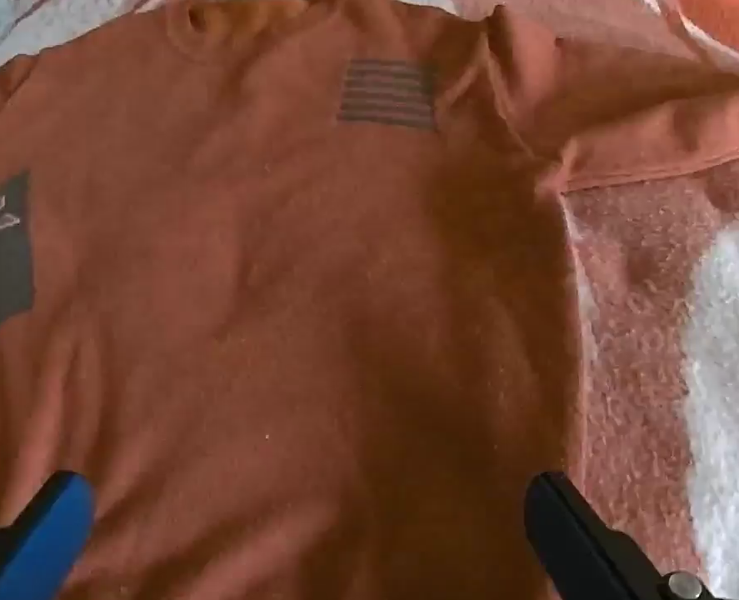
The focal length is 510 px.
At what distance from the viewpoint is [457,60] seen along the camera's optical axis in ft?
1.208

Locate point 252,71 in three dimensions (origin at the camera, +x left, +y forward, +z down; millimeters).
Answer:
(88, 371, -184)

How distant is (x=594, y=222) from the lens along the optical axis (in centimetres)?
27.4

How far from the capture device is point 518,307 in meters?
0.230

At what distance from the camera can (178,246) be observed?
27.7cm

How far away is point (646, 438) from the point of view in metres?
0.185

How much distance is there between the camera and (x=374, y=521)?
18.3cm

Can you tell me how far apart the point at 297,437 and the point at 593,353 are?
135 millimetres

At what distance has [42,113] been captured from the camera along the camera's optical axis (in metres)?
0.373

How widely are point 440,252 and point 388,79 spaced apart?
18.0cm

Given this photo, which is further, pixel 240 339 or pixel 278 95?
pixel 278 95

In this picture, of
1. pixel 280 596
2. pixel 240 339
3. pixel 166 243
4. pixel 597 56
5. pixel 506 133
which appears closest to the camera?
pixel 280 596

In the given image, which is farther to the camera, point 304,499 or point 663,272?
point 663,272

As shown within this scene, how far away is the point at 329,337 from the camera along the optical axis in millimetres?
238

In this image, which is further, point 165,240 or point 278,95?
point 278,95

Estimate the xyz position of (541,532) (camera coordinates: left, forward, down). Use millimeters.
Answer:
(-38, 97, 48)

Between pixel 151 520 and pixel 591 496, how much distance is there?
0.175 m

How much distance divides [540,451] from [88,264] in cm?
25.9

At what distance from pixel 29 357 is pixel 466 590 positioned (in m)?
0.239

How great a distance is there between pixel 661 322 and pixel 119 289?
282 mm

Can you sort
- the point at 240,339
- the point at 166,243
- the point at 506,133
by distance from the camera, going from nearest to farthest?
the point at 240,339 → the point at 166,243 → the point at 506,133

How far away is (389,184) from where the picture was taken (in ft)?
0.998

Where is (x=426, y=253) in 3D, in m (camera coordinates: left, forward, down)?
(-0.030, 0.267, -0.024)
